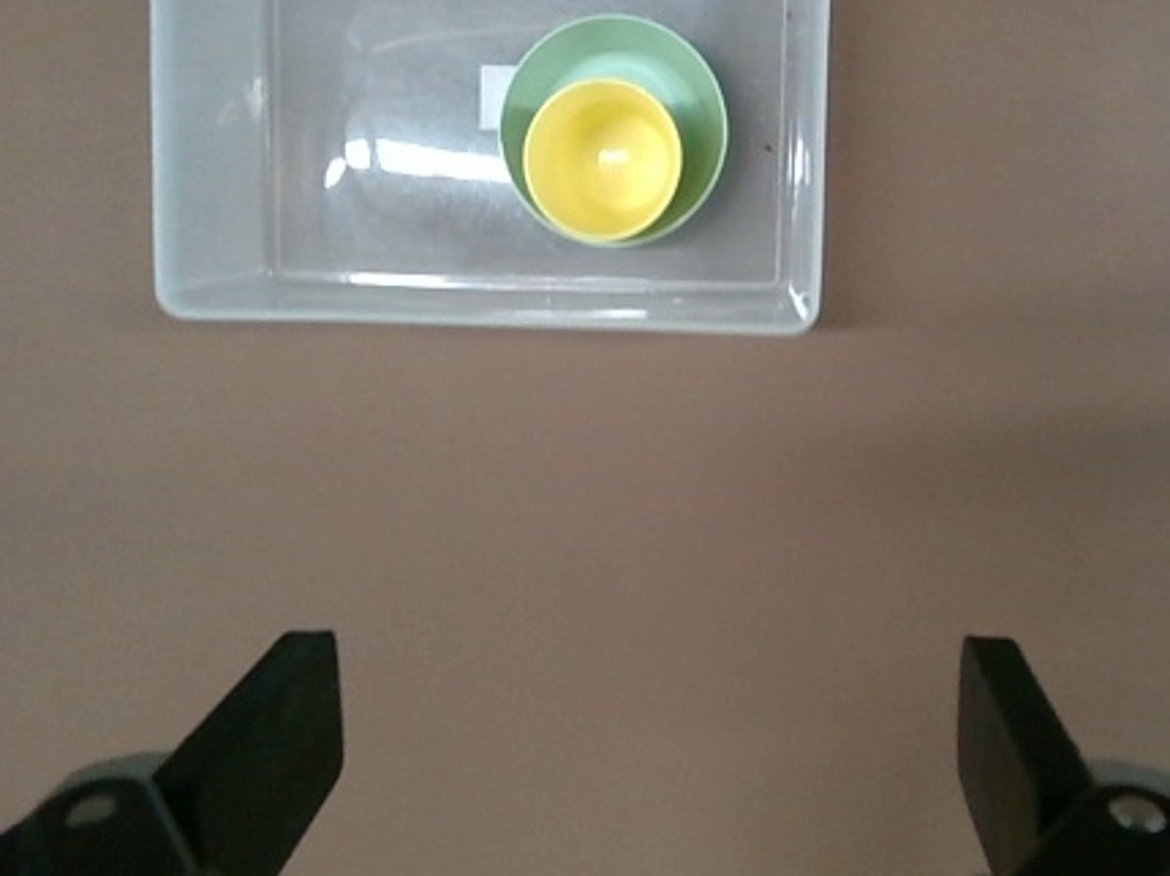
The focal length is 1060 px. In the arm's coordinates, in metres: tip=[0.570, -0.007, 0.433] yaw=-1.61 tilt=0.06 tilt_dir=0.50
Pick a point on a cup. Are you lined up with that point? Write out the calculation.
Cup: pixel (602, 156)
Going straight down, the gripper lands at: (722, 381)
Gap right in the picture ~ -0.055 m
Gap up in the picture ~ 0.122 m
Picture right, in the arm's axes = (cos(yaw), sin(yaw)) = (cos(-1.61), sin(-1.61)) = (-0.039, -0.999)
Picture up, in the arm's axes = (-sin(yaw), cos(yaw)) = (0.999, -0.039)
Move = gap right * picture right + gap up * picture up = -0.055 * (-0.039, -0.999) + 0.122 * (0.999, -0.039) = (0.124, 0.050) m
New position = tip + move = (0.570, -0.007) + (0.124, 0.050) = (0.694, 0.043) m
Length of the move = sqrt(0.124**2 + 0.050**2) = 0.134 m
Lined up (within 0.02 m)? 0.134 >= 0.02, so no
